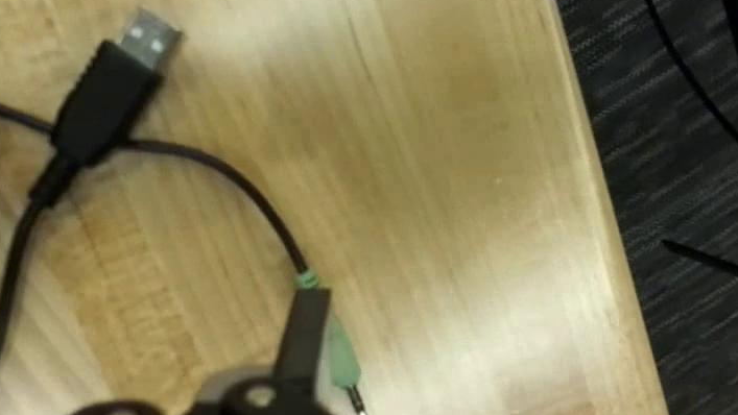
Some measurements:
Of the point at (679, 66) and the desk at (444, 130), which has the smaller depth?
The desk at (444, 130).
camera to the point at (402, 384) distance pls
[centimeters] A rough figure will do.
That's 23 cm.
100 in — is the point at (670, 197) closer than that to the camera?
yep
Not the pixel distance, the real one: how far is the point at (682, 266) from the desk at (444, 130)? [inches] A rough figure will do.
About 48 in apart.
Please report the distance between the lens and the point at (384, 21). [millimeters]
215 mm.
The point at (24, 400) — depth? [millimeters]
The point at (24, 400) sits about 215 mm away.
